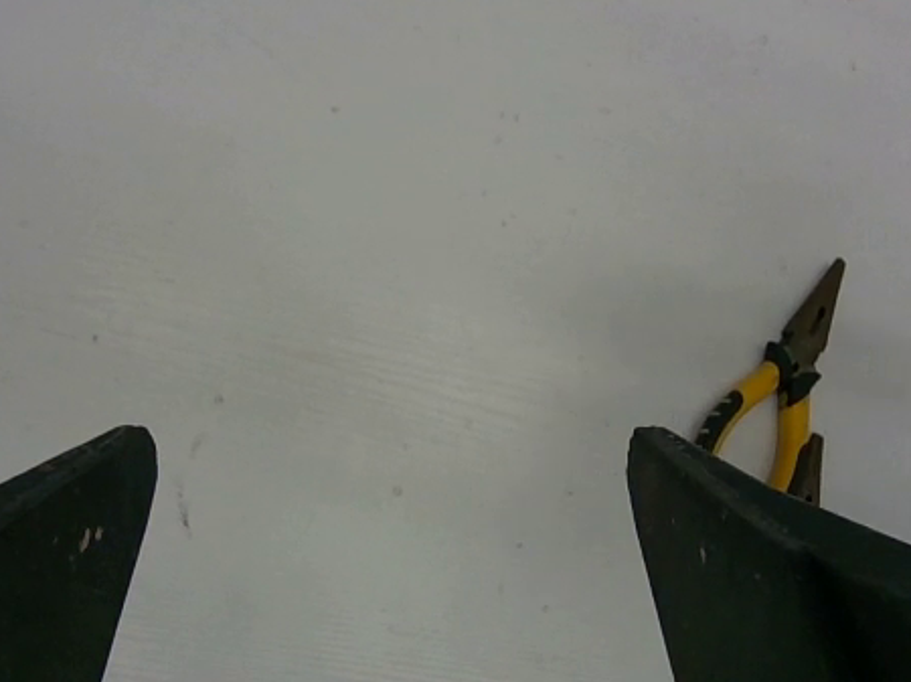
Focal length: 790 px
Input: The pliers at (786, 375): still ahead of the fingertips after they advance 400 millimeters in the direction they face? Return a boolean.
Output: false
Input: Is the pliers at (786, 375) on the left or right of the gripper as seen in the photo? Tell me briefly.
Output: To grasp the pliers at (786, 375), the jaws have to slide right.
